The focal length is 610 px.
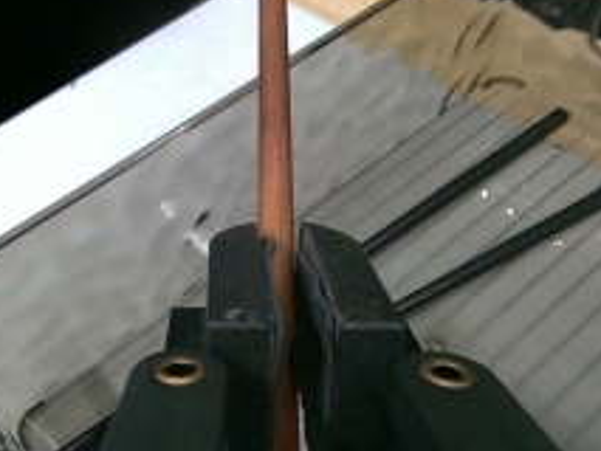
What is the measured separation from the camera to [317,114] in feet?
0.730

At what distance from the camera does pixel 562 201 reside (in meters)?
0.246

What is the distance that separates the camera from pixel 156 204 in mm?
192

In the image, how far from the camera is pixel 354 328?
0.246 ft

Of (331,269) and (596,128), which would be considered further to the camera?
(596,128)

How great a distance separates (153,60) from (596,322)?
238 mm

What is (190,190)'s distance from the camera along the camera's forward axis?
200 mm

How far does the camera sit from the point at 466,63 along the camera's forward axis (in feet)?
0.901

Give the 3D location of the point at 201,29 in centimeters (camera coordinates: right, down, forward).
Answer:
(-5.5, -10.8, 33.4)

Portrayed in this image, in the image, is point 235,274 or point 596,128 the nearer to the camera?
point 235,274

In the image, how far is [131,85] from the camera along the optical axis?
0.311 meters

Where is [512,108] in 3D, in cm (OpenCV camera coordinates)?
(9.0, -5.1, 28.0)

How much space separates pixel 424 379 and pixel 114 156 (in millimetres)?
238

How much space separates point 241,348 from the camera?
0.242ft

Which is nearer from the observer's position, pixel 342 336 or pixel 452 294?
pixel 342 336

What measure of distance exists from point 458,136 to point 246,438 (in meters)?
0.219

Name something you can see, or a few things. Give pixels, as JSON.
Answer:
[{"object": "brown wooden chopstick", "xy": [269, 60]}]

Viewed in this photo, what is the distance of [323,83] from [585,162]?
115 millimetres
